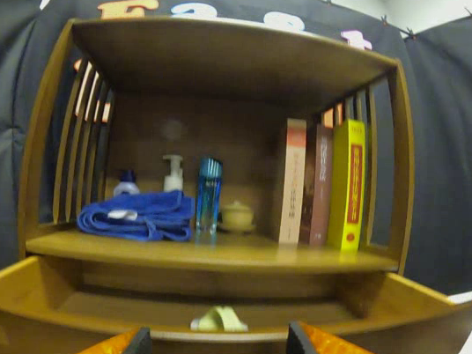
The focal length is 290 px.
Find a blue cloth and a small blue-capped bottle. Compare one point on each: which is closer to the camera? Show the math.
Blue cloth: at (163, 208), depth ≈ 49.5 cm
Small blue-capped bottle: at (210, 166), depth ≈ 65.8 cm
Depths: 49.5 < 65.8
Closer to the camera: blue cloth
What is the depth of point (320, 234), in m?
0.577
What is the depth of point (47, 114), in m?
0.343
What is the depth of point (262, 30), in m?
0.367
